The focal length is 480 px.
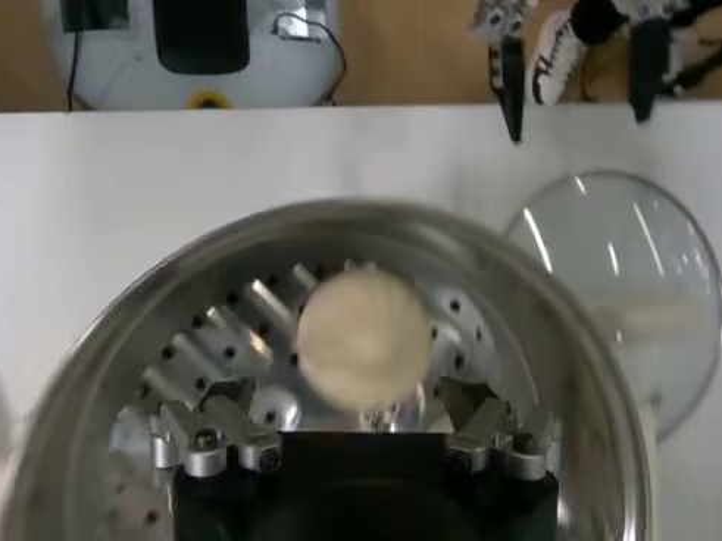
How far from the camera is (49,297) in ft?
1.193

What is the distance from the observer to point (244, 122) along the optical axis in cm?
41.6

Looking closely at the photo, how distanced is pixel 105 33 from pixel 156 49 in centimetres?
9.6

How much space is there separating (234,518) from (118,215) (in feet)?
1.064

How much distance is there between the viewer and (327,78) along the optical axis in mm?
1002

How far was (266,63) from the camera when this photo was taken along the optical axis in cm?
93.0

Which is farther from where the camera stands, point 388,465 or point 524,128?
point 524,128

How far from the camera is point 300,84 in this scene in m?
0.962

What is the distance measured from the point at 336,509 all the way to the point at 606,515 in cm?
20.7

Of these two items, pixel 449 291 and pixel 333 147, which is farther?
pixel 333 147

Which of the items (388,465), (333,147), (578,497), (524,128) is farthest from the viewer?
(524,128)

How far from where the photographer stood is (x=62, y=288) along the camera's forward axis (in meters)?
0.367

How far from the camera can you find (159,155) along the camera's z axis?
393 mm

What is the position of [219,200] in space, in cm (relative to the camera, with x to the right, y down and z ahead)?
(-12.2, -6.0, 40.6)

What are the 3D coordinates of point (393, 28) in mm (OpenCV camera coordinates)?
(82, -631, 1265)

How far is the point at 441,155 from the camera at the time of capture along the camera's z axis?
0.470 metres

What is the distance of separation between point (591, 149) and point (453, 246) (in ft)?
1.126

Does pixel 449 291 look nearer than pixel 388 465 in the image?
No

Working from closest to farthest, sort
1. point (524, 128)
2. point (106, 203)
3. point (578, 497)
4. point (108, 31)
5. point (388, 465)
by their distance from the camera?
point (388, 465) < point (578, 497) < point (106, 203) < point (524, 128) < point (108, 31)

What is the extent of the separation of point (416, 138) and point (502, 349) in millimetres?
240

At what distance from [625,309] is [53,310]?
1.599ft

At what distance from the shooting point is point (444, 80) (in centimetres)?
129.7

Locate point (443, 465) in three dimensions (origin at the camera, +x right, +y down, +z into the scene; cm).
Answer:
(2.6, 6.1, 15.3)
